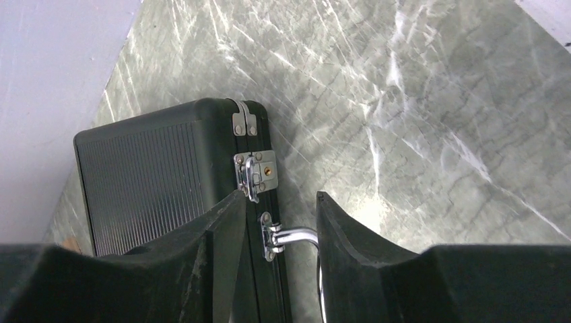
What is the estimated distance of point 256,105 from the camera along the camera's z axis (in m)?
0.209

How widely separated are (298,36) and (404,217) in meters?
0.139

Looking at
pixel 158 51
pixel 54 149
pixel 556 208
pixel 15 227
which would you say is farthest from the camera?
pixel 15 227

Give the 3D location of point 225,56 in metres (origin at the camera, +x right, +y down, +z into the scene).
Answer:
(-0.055, -0.086, 0.244)

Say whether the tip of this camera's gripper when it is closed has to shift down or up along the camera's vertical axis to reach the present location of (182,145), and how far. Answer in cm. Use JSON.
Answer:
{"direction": "up", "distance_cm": 2.8}

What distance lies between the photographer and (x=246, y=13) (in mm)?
226

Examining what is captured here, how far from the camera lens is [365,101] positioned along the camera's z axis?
0.600 ft

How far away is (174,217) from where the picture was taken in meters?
0.205

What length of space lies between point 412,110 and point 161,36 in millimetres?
249

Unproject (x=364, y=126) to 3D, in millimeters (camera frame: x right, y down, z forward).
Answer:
(47, -21, 185)

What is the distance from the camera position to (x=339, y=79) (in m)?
0.190

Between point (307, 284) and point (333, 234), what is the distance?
0.157 m

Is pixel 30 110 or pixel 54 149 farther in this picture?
pixel 54 149

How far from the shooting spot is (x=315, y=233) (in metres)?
0.203

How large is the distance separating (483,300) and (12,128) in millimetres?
466

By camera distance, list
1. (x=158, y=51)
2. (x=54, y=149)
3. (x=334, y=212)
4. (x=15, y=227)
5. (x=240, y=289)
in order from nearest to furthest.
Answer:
(x=334, y=212), (x=240, y=289), (x=158, y=51), (x=54, y=149), (x=15, y=227)

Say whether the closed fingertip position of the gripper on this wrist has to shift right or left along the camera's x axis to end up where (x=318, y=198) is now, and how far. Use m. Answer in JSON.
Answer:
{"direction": "right", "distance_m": 0.018}

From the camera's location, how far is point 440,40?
156 mm

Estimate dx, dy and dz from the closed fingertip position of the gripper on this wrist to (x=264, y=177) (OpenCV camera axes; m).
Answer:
(-0.012, -0.007, 0.049)

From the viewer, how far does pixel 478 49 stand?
0.482ft

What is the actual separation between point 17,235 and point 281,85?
24.62 inches

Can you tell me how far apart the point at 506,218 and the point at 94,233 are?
0.336 m

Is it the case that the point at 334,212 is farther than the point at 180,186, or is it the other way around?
the point at 180,186

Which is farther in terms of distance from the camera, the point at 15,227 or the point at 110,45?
the point at 15,227

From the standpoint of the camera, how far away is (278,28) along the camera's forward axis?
21.1 cm

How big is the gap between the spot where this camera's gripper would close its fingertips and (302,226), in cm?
6.7

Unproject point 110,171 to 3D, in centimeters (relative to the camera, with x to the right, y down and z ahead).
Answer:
(-15.4, 1.0, 24.8)
